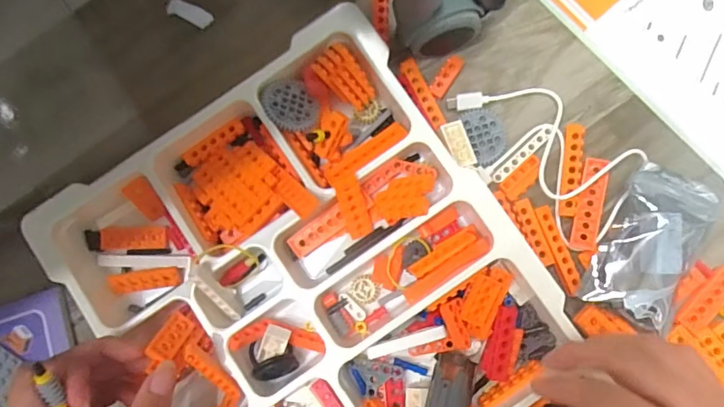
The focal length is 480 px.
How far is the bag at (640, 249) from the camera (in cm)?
32.1
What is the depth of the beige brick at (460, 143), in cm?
33.4
